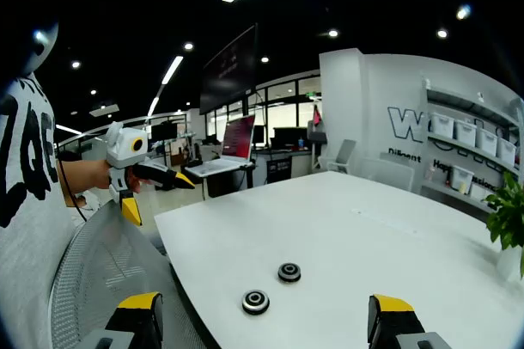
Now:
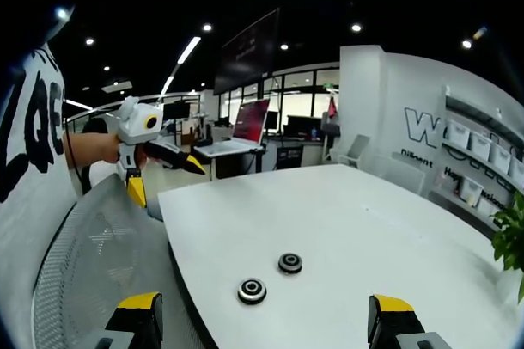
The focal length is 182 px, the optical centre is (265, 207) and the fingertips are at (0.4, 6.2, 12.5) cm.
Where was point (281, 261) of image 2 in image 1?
[280, 271]
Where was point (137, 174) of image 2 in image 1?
[130, 194]
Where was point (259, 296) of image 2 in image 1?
[263, 306]
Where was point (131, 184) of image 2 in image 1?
[124, 204]
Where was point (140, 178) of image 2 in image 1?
[133, 198]
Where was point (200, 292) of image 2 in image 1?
[206, 308]
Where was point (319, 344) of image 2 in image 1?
[322, 347]
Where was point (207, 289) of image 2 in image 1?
[212, 304]
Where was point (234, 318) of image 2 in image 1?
[240, 329]
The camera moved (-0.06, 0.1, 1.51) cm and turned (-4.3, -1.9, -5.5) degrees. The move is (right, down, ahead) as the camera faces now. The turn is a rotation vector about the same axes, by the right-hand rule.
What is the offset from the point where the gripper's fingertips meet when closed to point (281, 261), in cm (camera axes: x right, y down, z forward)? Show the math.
In image 1: (280, 271)
Lens distortion: small
Without the rotation = (280, 271) rotated by (4.3, 1.9, 5.5) degrees = (280, 258)
Shift in y = 258 - 261 = -3 px, too small to triangulate
Depth ≈ 31.3 cm
Right of the camera ≈ 2.8 cm
Down from the camera ≈ 9.6 cm
Offset = (right, down, depth) - fingertips = (2.8, 9.6, 31.3) - (0.4, 6.2, 12.5) = (2.4, 3.4, 18.8) cm
Between the fingers? no
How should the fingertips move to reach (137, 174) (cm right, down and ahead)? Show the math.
In image 1: (130, 194)
Lens distortion: too large to triangulate
Depth ≈ 22.7 cm
Right of the camera ≈ -19.6 cm
Down from the camera ≈ -5.1 cm
Offset = (right, down, depth) - fingertips = (-19.6, -5.1, 22.7) - (0.4, 6.2, 12.5) = (-20.0, -11.3, 10.2) cm
Between the fingers? no
